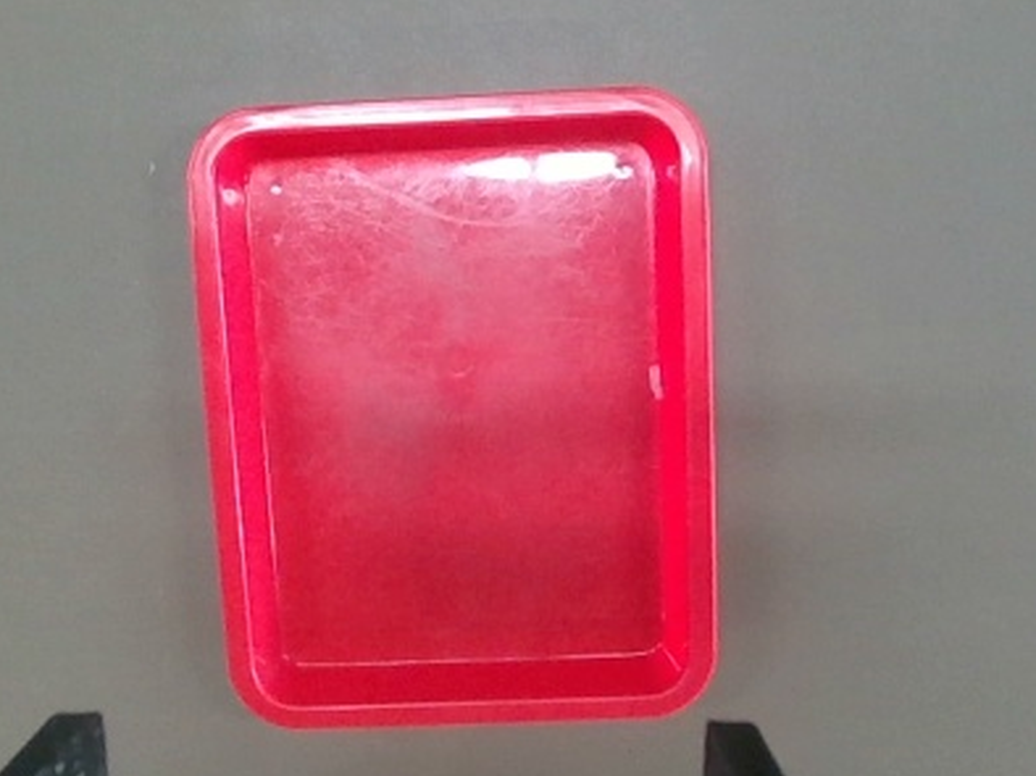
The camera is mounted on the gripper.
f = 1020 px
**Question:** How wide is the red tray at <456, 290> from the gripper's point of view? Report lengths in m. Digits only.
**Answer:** 0.267

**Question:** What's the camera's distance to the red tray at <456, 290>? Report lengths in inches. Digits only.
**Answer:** 21.9

